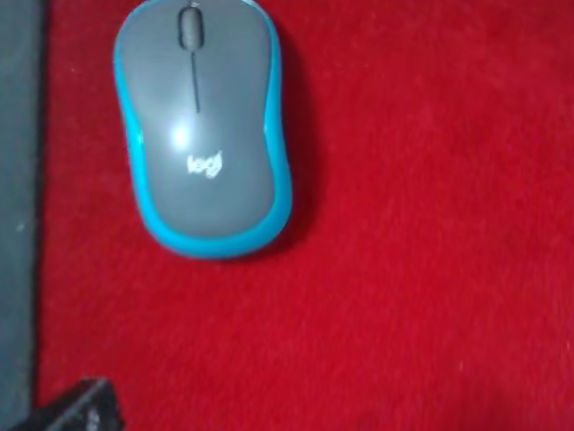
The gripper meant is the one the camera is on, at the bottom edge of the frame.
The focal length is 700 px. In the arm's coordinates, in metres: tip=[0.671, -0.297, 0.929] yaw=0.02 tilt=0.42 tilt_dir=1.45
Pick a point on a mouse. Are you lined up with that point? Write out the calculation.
Mouse: pixel (203, 124)
Where the gripper would land: (341, 327)
Error right in the image: about -0.049 m
Error up in the image: about 0.072 m
Image right, in the arm's axes = (cos(yaw), sin(yaw)) = (cos(0.02), sin(0.02)) = (1.000, 0.020)
Image up, in the arm's axes = (-sin(yaw), cos(yaw)) = (-0.020, 1.000)
Move = error right * image right + error up * image up = -0.049 * (1.000, 0.020) + 0.072 * (-0.020, 1.000) = (-0.050, 0.071) m
Goal = tip + move = (0.671, -0.297) + (-0.050, 0.071) = (0.621, -0.226) m
Distance to move = sqrt((-0.050)^2 + 0.071^2) = 0.087 m
Lined up (within 0.02 m)? 0.087 >= 0.02, so no
